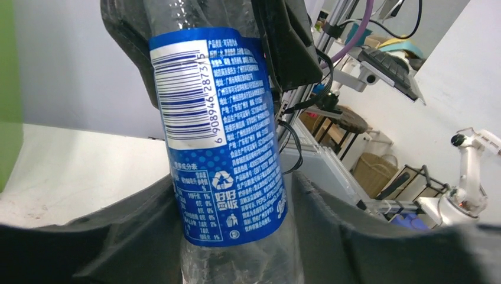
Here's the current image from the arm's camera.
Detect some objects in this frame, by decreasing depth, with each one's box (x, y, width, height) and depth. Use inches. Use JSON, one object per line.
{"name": "brown woven basket", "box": [353, 153, 45, 45], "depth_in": 80.6}
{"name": "round stool", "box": [313, 106, 56, 54], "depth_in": 68.7}
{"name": "black keyboard", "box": [357, 47, 61, 54], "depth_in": 22.4}

